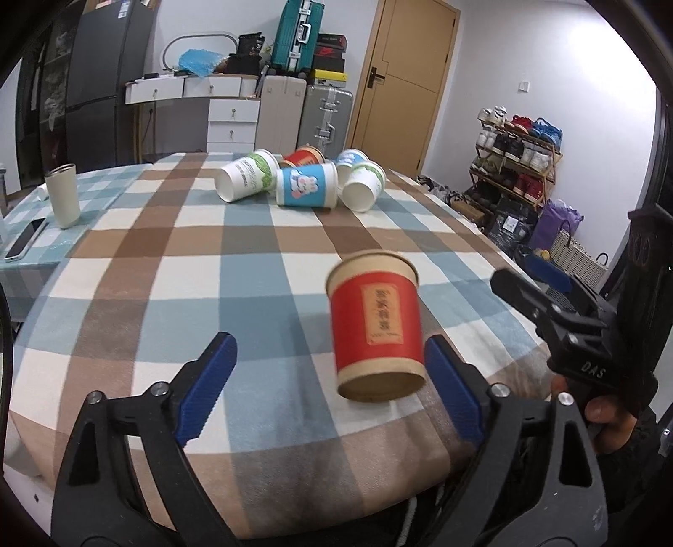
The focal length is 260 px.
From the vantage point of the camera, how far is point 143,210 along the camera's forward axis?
29.9 cm

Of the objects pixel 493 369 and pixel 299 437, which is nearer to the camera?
pixel 299 437

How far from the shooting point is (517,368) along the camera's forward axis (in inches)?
7.75

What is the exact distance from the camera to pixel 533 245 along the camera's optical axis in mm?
1299

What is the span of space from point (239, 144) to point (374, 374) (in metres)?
1.869

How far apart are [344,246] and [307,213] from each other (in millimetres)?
94

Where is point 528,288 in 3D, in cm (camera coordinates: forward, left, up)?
(12.1, -11.7, -1.4)

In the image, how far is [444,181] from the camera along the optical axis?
8.242 ft

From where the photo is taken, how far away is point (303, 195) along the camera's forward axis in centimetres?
35.7

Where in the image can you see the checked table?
(189, 269)

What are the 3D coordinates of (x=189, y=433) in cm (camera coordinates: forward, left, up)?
(5.9, 4.4, -5.3)

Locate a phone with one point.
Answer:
(25, 238)

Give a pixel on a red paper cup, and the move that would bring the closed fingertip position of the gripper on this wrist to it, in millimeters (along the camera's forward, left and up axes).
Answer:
[377, 324], offset (4, -25, 3)

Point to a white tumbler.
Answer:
(63, 196)

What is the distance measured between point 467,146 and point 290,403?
9.098 ft

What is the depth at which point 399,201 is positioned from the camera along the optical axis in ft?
1.697

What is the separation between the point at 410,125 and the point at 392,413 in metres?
2.868

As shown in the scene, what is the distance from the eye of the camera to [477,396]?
6.6 centimetres

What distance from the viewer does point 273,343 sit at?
7.22 inches

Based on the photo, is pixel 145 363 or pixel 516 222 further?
pixel 516 222

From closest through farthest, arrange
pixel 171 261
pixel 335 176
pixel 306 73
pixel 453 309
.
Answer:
pixel 171 261
pixel 453 309
pixel 335 176
pixel 306 73
